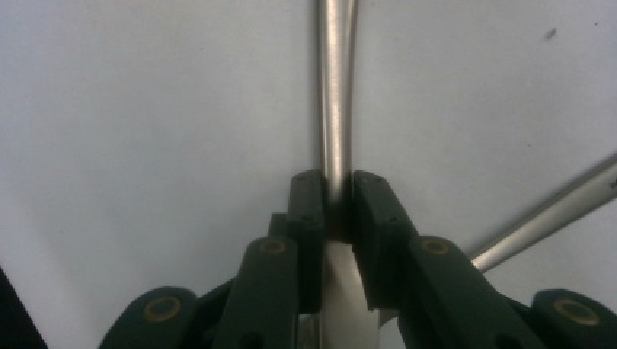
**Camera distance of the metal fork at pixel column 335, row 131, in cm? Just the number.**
9.7

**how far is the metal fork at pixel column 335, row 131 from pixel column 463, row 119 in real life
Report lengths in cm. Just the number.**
4.9

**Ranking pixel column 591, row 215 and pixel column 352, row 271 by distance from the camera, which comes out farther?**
pixel column 591, row 215

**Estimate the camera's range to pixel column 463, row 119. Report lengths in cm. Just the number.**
11.1

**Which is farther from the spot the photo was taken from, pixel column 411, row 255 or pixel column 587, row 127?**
pixel column 587, row 127

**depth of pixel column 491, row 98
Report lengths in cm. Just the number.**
11.0

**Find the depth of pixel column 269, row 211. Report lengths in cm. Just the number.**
11.0

